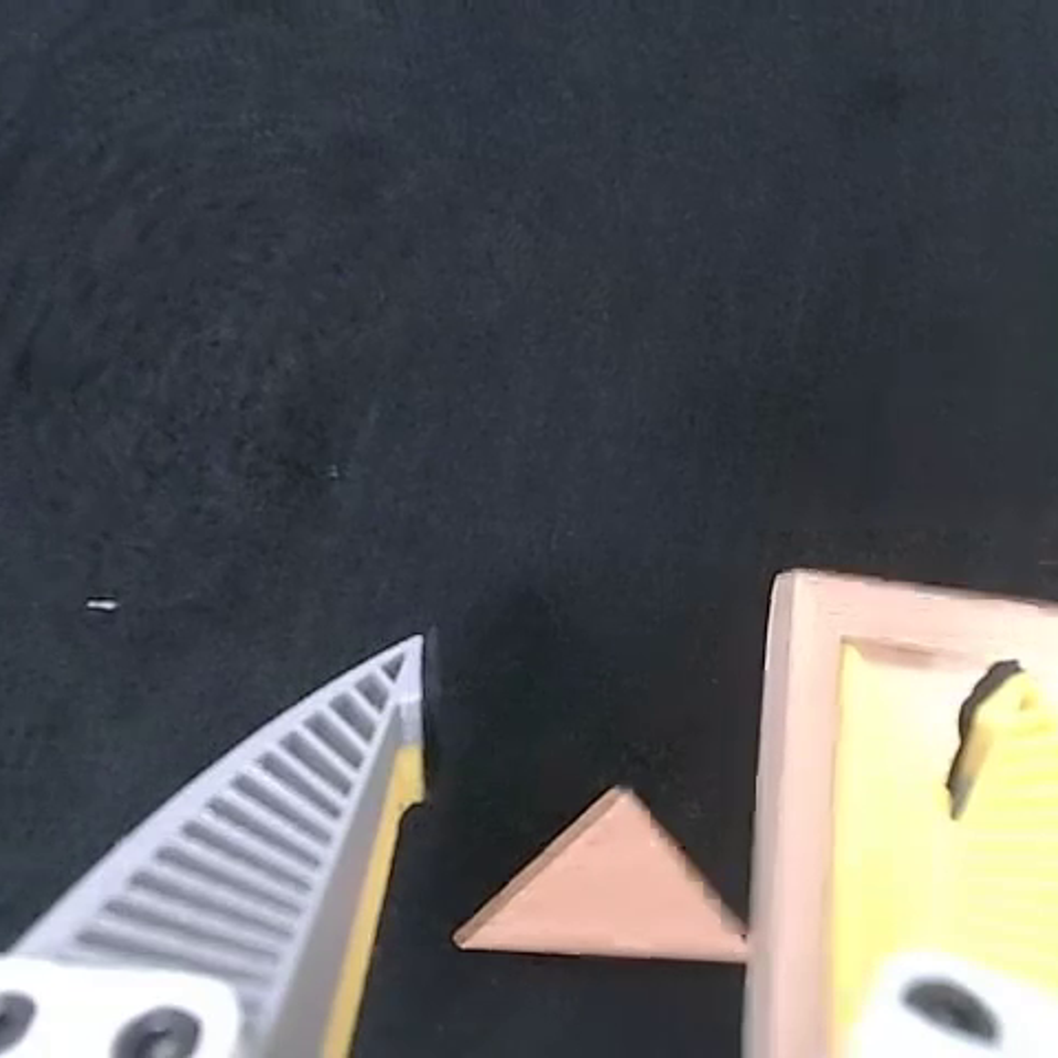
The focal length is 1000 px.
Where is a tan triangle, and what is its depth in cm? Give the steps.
Location: (609, 893)
Opposite edges: (600, 955), (607, 792)
Apparent size = sqrt((607 - 600)^2 + (955 - 792)^2) = 163 px
Actual size: about 2.5 cm
Depth = focal length * actual size / apparent size = 1000 * 2.5 / 163 = 15.3 cm
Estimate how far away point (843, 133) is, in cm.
19.6
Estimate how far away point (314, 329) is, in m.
0.17
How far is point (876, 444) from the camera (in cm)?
18.7
